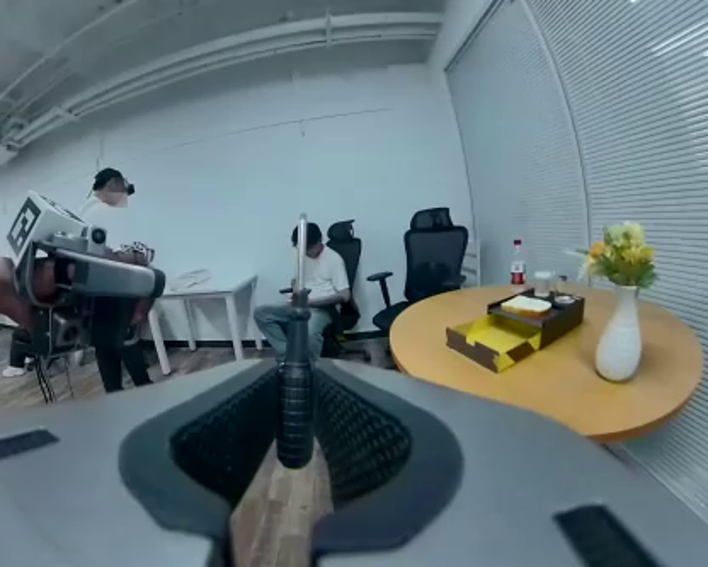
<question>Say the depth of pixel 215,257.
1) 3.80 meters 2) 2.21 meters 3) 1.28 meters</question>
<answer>2</answer>
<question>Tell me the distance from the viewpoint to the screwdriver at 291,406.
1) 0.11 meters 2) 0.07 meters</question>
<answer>1</answer>
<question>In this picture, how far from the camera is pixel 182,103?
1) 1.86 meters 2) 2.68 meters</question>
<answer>1</answer>
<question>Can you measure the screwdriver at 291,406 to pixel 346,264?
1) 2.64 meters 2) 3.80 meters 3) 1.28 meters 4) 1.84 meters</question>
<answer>4</answer>
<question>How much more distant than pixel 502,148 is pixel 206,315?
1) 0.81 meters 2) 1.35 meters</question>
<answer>1</answer>
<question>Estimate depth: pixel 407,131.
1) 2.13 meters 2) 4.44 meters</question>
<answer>1</answer>
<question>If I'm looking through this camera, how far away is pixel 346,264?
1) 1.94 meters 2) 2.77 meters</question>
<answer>1</answer>
